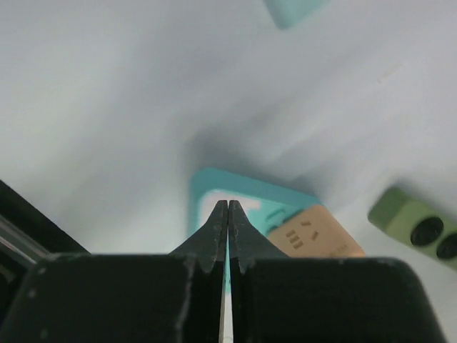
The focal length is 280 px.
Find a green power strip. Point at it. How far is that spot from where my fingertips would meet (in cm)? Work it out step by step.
Where the fingertips would meet: pixel (227, 207), depth ≈ 14.9 cm
Green power strip: pixel (407, 219), depth ≈ 26.7 cm
Forward = object depth - fingertip depth = 26.7 - 14.9 = 11.8 cm
Right of the fingertips ≈ 17.2 cm
Down from the fingertips ≈ 2.7 cm
Straight-line distance = √(forward² + right² + down²) = √(11.8² + 17.2² + 2.7²) = 21.0 cm
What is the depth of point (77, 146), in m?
0.214
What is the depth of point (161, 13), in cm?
19.1
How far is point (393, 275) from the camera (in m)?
0.032
